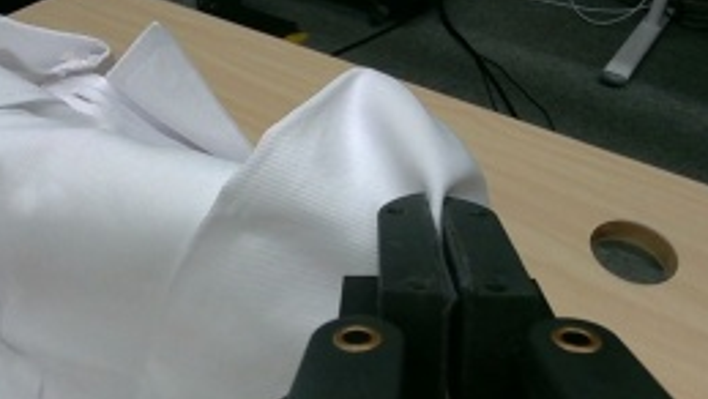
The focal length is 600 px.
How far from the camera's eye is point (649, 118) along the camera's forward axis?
1499 mm

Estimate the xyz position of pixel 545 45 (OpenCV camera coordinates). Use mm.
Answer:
(574, -462, 1755)

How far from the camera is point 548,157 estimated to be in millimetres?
399

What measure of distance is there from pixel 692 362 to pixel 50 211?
29.1cm

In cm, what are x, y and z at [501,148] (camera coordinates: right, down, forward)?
(10.2, -3.5, 40.5)

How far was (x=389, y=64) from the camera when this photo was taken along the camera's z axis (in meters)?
1.68

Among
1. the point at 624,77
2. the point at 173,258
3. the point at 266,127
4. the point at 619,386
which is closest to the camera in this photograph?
the point at 619,386

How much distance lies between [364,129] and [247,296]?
0.184 feet

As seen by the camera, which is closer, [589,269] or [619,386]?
[619,386]

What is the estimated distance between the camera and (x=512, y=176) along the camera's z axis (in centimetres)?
38.5

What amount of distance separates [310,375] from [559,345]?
0.094ft

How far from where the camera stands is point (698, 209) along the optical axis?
1.190ft

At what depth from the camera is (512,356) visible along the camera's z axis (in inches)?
2.92

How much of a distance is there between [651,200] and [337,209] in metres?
0.31

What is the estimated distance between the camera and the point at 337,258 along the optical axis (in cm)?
12.9

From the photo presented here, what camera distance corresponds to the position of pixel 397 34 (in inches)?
70.70

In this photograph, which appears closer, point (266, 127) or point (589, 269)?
point (589, 269)

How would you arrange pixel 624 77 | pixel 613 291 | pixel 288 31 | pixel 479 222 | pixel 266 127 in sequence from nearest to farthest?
1. pixel 479 222
2. pixel 613 291
3. pixel 266 127
4. pixel 624 77
5. pixel 288 31

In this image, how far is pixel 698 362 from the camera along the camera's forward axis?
285mm

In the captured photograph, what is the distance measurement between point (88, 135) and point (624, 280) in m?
0.28

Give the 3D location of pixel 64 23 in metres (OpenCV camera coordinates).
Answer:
(-0.252, -0.154, 0.528)

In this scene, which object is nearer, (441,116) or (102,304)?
(102,304)

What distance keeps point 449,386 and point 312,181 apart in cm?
6.2
